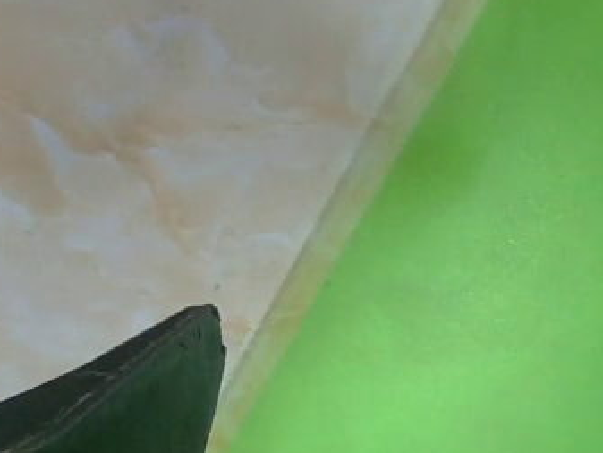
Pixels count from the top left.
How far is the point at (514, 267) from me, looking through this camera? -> 20.6 centimetres.
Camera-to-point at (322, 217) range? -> 19.4 centimetres.
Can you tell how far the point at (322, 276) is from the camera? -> 20.0 centimetres.
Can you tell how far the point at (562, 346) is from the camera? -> 21.7 centimetres.
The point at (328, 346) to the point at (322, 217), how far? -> 3.6 centimetres.
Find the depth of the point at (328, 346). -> 20.7 centimetres.
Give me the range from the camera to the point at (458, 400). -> 21.8 centimetres.
